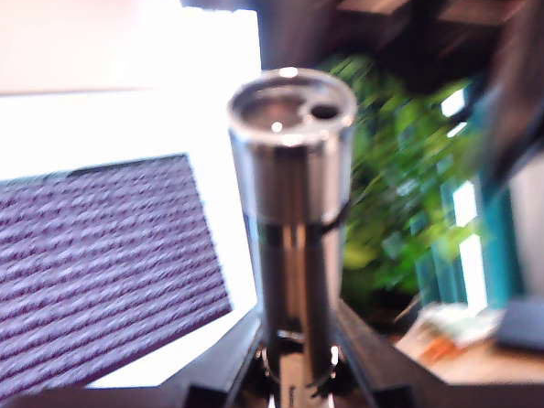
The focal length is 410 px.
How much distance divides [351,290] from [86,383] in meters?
0.440

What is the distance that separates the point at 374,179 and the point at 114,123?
0.425m

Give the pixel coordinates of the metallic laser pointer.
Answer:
(295, 171)

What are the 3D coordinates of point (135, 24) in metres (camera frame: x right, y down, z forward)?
(-0.139, -0.184, 0.437)

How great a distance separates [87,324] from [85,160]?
0.151 m

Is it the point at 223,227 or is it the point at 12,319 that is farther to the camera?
the point at 223,227

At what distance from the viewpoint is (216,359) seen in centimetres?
8.8

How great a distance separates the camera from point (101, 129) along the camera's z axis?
1.338ft

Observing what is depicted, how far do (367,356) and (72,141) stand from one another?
375 millimetres

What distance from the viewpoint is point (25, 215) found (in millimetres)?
360

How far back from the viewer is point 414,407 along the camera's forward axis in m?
0.055

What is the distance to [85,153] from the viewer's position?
0.396 m

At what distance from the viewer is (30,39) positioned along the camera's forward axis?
37.5 centimetres

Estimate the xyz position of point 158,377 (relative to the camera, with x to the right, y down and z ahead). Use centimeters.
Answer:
(-11.4, 17.5, 41.9)

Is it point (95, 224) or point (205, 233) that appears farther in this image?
point (205, 233)

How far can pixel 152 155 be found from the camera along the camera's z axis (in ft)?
1.435

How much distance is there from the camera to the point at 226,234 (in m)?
0.487

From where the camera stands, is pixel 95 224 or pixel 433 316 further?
pixel 433 316
